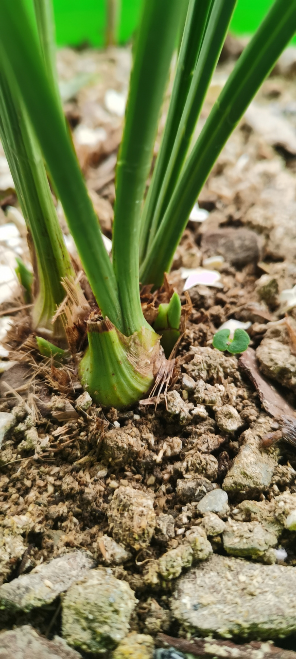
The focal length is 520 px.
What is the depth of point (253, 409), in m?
0.193
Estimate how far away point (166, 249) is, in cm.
20.5
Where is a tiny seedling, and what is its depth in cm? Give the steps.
Location: (232, 343)
Opposite edges: (213, 340), (249, 341)
Span in the image = sqrt((249 - 213)**2 + (341 - 340)**2) = 36 px
Actual span ~ 1.4 cm
Depth = focal length * actual span / span in the image = 520 * 1.4 / 36 = 20.2 cm
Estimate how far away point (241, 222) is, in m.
0.273
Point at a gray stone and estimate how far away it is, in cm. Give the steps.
Location: (98, 611)
Opposite edges: (81, 649), (111, 571)
Span in the image = sqrt((111 - 81)**2 + (649 - 571)**2) = 84 px
Actual span ~ 2.4 cm
Depth = focal length * actual span / span in the image = 520 * 2.4 / 84 = 14.9 cm
